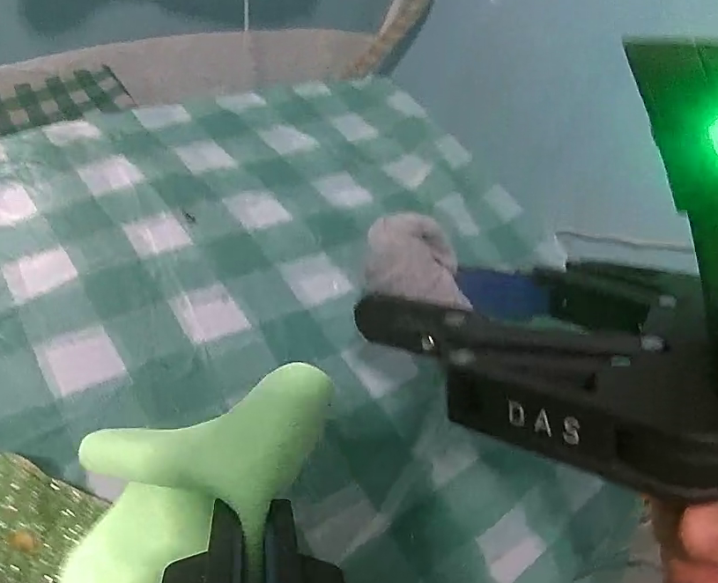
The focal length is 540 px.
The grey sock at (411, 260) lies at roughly 20 centimetres from the camera.
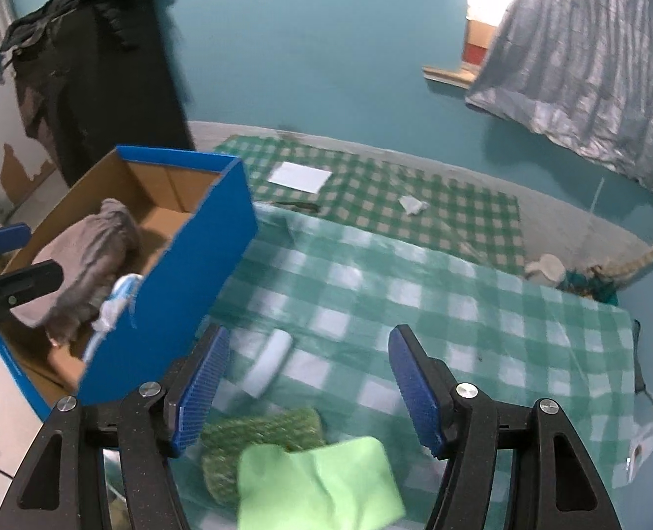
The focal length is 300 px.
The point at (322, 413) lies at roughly 25 centimetres from the camera.
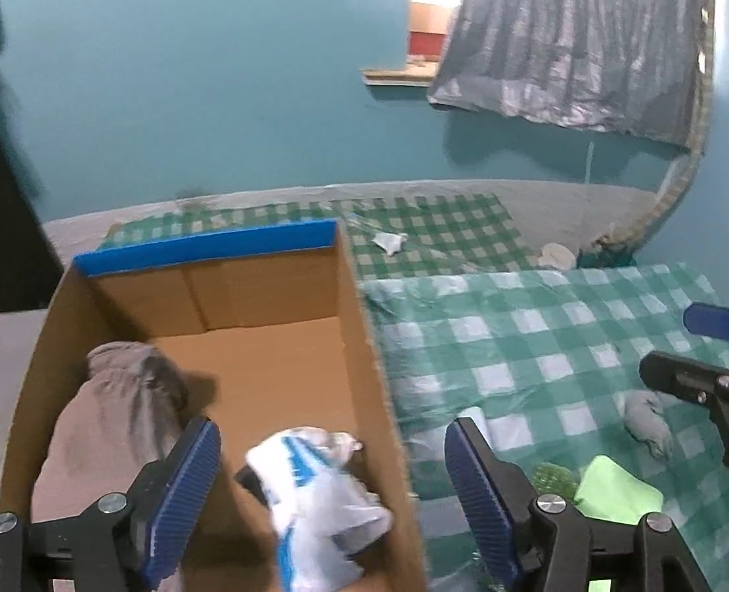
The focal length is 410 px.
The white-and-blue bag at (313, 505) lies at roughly 18 centimetres from the camera.
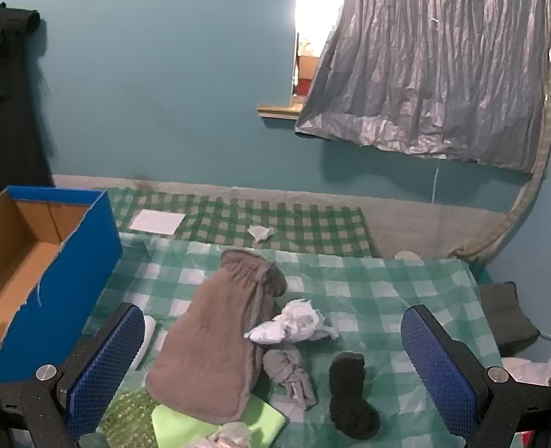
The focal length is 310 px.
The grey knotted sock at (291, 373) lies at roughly 28 centimetres from the camera.
